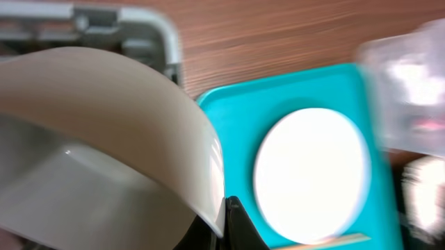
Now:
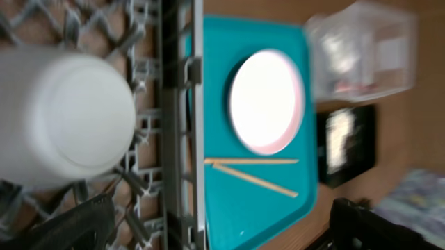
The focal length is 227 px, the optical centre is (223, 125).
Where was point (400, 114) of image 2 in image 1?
out of view
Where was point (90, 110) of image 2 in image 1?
out of view
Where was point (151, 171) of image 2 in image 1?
out of view
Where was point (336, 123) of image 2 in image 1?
[418, 172]
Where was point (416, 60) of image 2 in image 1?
out of view
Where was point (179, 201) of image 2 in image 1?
out of view
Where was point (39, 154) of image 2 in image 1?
out of view
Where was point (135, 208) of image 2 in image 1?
out of view
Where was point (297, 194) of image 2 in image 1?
out of view
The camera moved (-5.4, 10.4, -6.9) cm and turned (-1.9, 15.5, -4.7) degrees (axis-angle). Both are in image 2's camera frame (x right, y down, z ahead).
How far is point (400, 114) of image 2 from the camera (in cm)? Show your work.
In image 1: out of view, so can't triangulate
Depth ~ 85.8 cm
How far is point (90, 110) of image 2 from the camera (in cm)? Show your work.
In image 1: out of view, so can't triangulate
Depth ~ 17.3 cm
